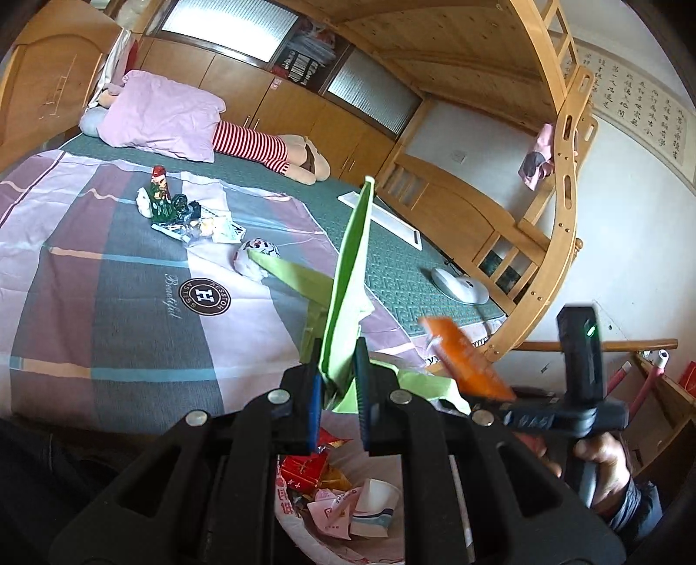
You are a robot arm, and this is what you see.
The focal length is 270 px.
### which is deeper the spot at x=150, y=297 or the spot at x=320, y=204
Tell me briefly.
That's the spot at x=320, y=204.

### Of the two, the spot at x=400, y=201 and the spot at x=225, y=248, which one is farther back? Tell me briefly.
The spot at x=400, y=201 is further.

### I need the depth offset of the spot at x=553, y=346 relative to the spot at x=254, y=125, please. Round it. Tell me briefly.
I'd say -31 centimetres.

